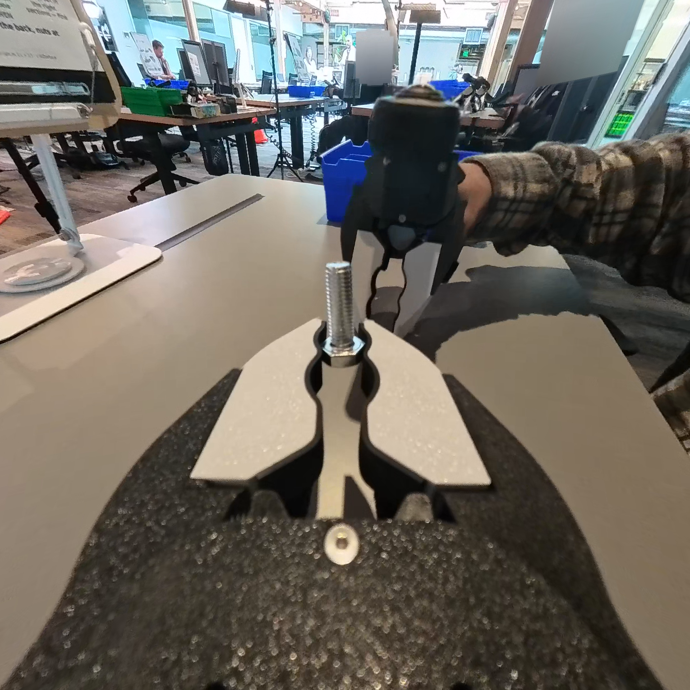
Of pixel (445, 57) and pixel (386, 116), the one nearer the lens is pixel (386, 116).
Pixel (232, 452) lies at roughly 6.8 centimetres from the camera.
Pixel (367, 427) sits 7.6 centimetres from the camera.
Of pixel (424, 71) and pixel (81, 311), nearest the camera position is pixel (81, 311).
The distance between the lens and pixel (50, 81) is 28.4 centimetres.
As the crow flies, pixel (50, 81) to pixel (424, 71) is 540.8 centimetres.
